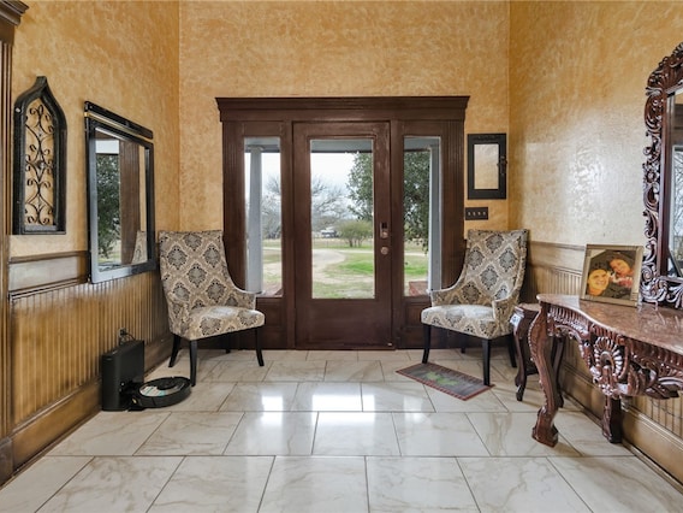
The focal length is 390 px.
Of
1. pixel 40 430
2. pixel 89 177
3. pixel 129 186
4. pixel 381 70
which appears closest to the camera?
pixel 40 430

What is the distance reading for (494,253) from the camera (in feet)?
11.2

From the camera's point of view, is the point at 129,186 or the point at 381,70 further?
the point at 381,70

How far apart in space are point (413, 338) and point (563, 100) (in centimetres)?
235

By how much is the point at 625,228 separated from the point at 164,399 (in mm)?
2996

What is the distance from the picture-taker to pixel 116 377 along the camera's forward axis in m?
2.54

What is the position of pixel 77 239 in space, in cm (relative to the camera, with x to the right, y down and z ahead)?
(-160, -11, 238)

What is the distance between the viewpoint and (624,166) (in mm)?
2189

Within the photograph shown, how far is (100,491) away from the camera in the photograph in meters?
1.76

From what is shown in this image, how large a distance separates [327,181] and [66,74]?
2.12 m

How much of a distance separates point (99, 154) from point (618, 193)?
3.21 metres

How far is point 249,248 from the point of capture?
151 inches

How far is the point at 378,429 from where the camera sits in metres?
2.29

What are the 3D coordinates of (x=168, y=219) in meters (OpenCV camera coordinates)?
(-1.58, -0.34, 3.60)

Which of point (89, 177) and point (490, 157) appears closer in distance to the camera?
point (89, 177)

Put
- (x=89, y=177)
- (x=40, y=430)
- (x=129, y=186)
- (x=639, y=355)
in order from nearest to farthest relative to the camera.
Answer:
(x=639, y=355), (x=40, y=430), (x=89, y=177), (x=129, y=186)

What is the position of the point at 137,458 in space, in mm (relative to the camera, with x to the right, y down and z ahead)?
(-1051, 1039, 2021)

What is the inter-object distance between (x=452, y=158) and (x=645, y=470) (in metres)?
2.72

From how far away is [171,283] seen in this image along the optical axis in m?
3.28

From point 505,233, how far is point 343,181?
1558 mm

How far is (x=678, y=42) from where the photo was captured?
1.81m

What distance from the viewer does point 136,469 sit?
1.93 meters
